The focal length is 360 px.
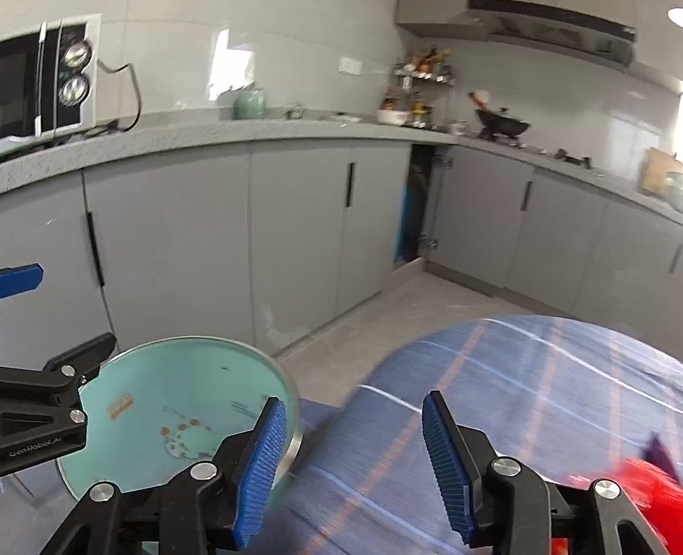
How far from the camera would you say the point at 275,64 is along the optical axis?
1.367 metres

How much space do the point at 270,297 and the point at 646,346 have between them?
926mm

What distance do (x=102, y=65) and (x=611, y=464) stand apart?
57.74 inches

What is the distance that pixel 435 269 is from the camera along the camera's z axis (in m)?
1.962

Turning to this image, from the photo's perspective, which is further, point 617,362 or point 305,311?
point 305,311

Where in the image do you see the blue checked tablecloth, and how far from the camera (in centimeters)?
(527, 362), 32.9 centimeters

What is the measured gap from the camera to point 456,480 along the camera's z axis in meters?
0.074

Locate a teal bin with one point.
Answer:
(217, 362)

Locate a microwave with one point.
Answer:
(3, 91)

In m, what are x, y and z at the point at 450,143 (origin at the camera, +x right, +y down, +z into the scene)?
(0.531, -0.676, 1.621)

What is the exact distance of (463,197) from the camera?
1.733 m

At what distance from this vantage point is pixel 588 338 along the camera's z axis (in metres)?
0.378

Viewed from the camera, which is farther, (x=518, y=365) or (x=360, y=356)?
(x=360, y=356)

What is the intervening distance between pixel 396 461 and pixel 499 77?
2369 mm

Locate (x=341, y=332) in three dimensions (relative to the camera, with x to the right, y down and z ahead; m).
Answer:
(-0.001, 0.217, 1.402)

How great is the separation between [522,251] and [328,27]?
4.939 feet

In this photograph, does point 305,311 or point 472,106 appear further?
point 472,106

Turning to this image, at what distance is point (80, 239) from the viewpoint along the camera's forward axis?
52.4 centimetres

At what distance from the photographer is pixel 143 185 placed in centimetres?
59.8

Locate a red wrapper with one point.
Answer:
(666, 502)

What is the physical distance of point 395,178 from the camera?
4.450 feet
